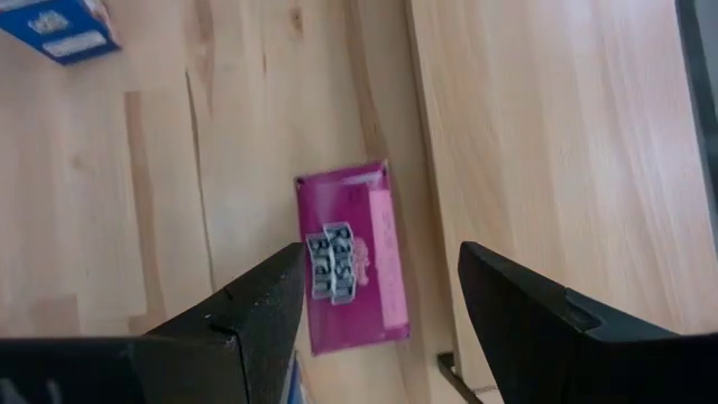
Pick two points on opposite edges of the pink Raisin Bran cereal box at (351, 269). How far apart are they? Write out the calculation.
Physical size ≈ 6.9 cm
Opposite edges: (338, 170), (361, 345)
Size in pixels = √((361 − 338)² + (345 − 170)²) = 177 px
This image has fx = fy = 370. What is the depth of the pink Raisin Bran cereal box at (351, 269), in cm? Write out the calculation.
Distance = focal length × physical size / size in pixels = 370 × 6.9 / 177 = 14.4 cm
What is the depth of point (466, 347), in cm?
22.7
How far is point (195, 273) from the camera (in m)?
0.252
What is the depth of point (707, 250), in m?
0.251
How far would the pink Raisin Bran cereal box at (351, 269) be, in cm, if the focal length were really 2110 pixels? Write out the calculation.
Distance = focal length × physical size / size in pixels = 2110 × 6.9 / 177 = 82.3 cm
